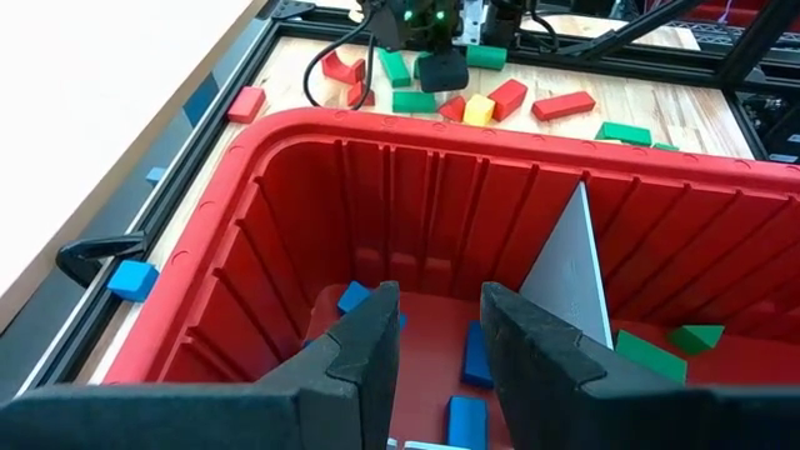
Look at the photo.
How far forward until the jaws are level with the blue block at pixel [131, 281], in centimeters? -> 23.9 cm
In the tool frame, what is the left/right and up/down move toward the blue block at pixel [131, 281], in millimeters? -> 265 mm to the left, 120 mm down
